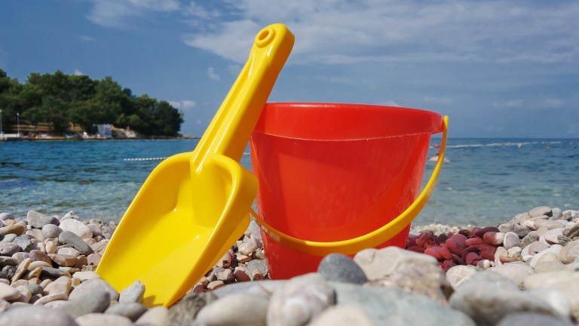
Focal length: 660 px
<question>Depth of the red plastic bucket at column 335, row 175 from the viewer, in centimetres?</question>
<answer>Approximately 60.0 cm.</answer>
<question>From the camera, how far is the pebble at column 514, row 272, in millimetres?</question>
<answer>It's about 605 mm away.</answer>
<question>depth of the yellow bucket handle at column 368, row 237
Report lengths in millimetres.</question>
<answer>Somewhere near 604 mm.</answer>
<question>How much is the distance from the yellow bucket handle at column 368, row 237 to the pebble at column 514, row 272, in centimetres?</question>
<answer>My estimate is 13.8 cm.</answer>
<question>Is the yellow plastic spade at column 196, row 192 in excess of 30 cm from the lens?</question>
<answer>Yep.</answer>
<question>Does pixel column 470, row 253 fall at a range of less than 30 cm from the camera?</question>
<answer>Nope.</answer>
